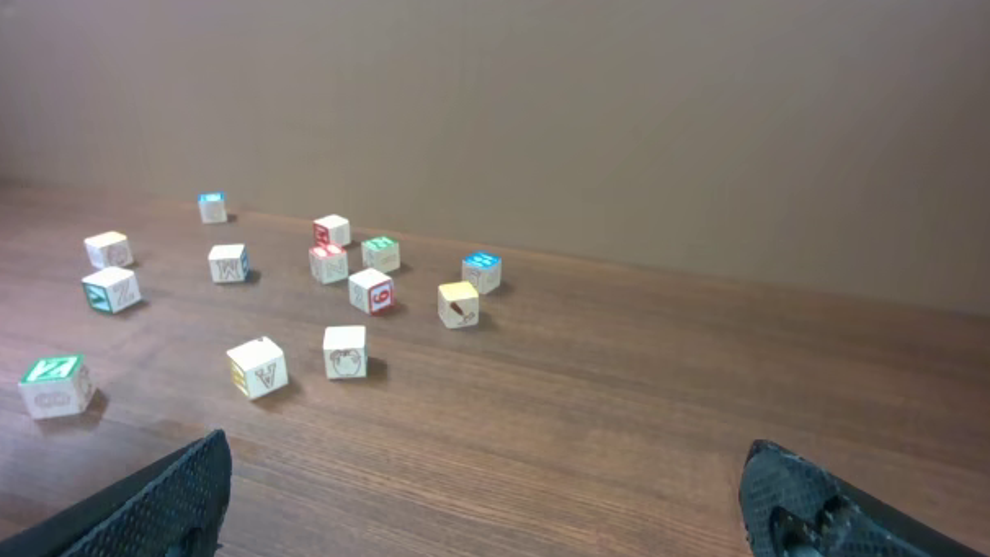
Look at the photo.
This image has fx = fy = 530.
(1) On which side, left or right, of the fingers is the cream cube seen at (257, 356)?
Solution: left
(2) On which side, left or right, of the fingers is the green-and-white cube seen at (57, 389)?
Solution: left
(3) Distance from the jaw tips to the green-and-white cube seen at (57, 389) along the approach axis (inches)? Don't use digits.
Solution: eight inches
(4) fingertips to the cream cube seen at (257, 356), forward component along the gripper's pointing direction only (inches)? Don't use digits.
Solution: ten inches
